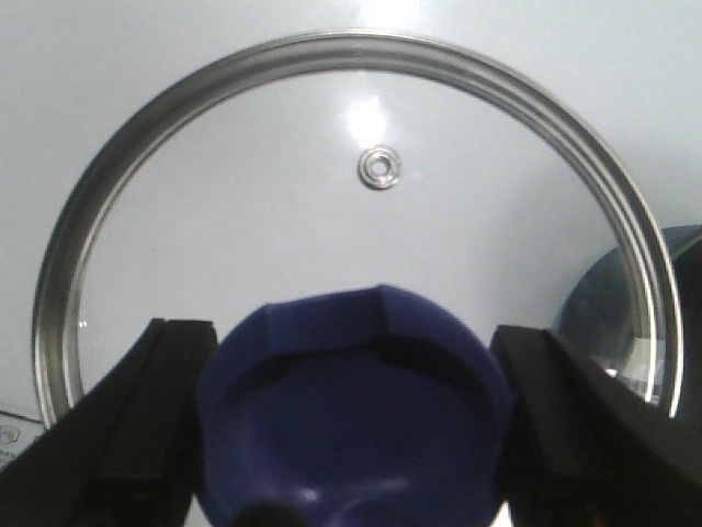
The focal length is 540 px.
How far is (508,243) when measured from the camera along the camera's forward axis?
0.319m

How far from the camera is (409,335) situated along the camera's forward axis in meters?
0.082

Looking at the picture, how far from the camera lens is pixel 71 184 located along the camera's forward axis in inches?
12.71

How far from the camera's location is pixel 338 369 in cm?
8.8

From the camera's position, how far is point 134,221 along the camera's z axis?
0.322 m

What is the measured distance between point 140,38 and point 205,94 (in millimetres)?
204

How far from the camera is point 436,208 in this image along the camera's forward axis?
0.321 metres

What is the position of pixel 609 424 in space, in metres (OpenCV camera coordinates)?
(0.038, 0.028, 0.081)

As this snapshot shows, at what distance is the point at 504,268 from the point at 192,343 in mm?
251

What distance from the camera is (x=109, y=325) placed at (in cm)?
31.9

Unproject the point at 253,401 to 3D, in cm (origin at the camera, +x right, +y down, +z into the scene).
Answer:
(-1.6, 2.6, 8.8)

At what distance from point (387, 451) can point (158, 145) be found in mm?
114

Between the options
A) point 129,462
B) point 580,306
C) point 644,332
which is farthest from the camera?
point 580,306

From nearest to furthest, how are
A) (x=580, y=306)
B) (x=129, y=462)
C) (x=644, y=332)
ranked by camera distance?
1. (x=129, y=462)
2. (x=644, y=332)
3. (x=580, y=306)

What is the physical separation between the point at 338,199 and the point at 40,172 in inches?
7.02

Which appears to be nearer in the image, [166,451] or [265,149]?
[166,451]

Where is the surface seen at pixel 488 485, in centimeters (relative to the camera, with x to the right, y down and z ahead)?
(2.2, 4.0, 8.7)

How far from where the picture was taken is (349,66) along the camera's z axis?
0.544ft

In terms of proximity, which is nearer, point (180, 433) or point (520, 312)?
point (180, 433)

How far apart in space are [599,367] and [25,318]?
0.328 metres

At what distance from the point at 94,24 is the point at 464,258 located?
26.3cm

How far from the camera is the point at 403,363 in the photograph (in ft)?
0.285

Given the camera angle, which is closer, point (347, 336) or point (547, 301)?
point (347, 336)
